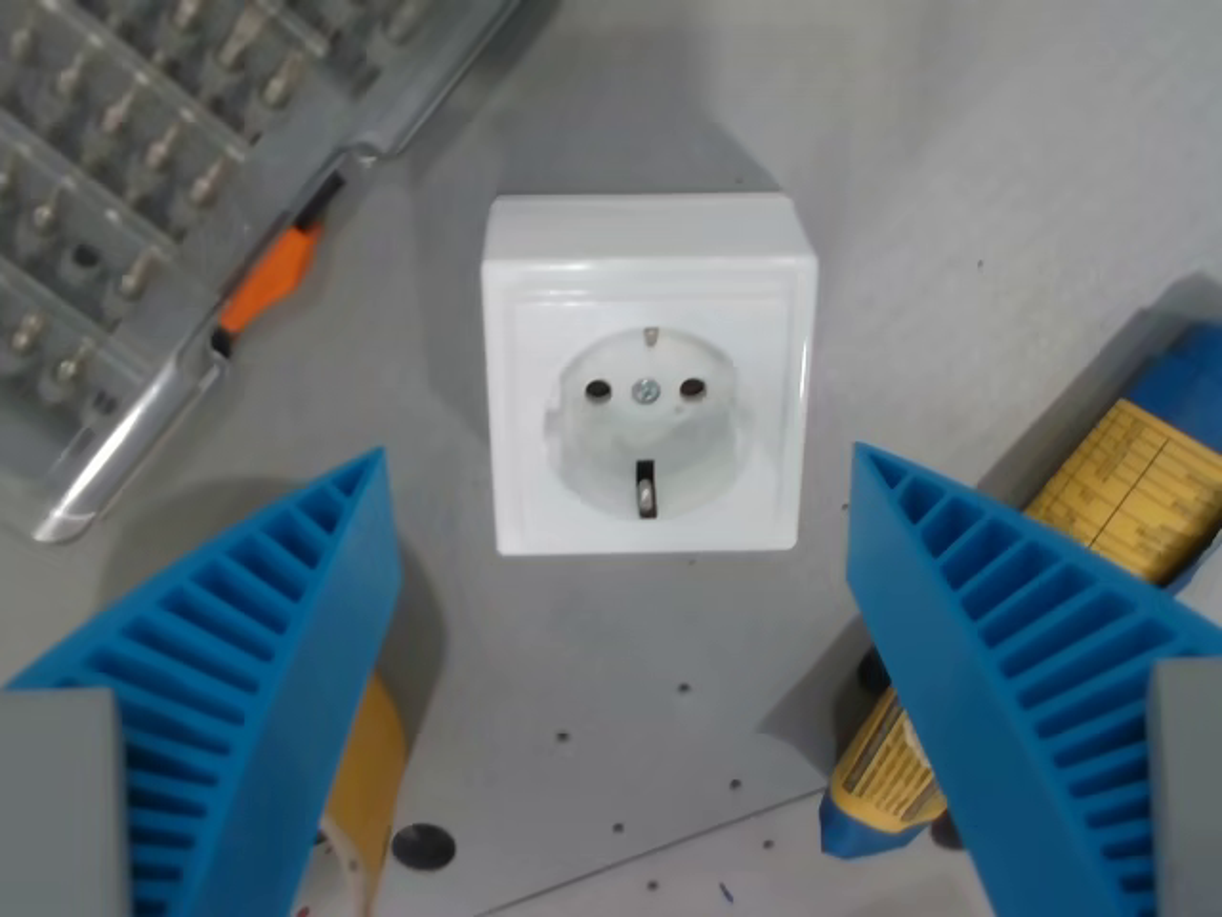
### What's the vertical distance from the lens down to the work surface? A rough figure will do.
about 10 inches

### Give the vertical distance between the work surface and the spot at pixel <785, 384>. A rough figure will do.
about 2 inches

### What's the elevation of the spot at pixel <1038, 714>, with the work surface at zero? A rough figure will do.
about 7 inches

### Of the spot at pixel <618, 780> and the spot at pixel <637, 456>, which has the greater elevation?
the spot at pixel <637, 456>

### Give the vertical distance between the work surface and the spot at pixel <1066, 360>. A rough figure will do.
about 0 inches

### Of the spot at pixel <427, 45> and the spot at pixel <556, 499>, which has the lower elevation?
the spot at pixel <427, 45>

